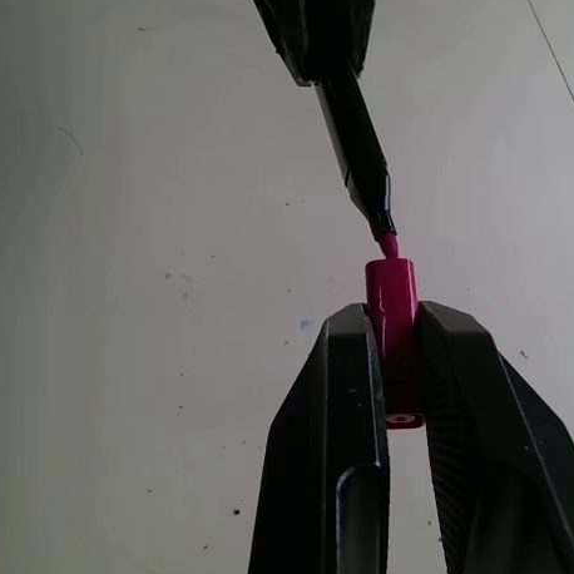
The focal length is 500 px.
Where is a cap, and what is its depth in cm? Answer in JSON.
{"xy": [394, 315], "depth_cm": 9.5}
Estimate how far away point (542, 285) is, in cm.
23.8
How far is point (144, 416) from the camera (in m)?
0.165
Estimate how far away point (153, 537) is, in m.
0.150
